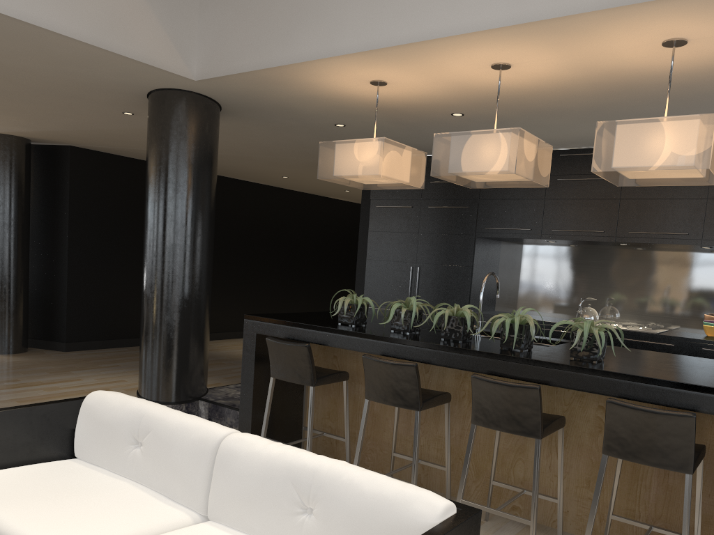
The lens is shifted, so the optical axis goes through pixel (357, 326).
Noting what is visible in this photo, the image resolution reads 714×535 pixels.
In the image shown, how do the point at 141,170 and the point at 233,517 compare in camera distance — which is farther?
the point at 141,170

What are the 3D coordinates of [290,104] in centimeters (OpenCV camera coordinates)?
(-55, -182, 504)

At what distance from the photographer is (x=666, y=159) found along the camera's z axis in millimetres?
2979

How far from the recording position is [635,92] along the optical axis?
4.07 metres

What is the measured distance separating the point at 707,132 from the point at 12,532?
332 cm

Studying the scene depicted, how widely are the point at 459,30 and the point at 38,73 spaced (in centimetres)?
329

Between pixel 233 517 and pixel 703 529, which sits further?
pixel 703 529

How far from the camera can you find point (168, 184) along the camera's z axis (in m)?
4.91

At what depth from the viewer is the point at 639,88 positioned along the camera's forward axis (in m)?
3.99

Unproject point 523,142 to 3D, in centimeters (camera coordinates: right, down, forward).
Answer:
(94, -104, 346)

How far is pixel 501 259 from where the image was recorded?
7185 mm

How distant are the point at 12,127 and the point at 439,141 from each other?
5662 mm

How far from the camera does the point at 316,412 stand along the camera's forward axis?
15.5ft

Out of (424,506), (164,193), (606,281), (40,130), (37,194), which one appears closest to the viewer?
(424,506)

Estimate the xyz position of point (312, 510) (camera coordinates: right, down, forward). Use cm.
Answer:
(-15, 63, 209)

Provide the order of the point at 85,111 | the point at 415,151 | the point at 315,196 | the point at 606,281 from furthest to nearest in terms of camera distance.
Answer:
the point at 315,196, the point at 606,281, the point at 85,111, the point at 415,151

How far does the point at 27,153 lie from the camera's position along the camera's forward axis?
778 cm

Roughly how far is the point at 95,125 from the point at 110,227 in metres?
2.29

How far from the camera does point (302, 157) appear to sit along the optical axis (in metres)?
7.71

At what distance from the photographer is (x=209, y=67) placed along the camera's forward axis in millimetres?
4453

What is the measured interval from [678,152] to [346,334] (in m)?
2.02

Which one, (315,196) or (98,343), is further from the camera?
(315,196)

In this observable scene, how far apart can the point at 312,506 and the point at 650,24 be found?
275 centimetres
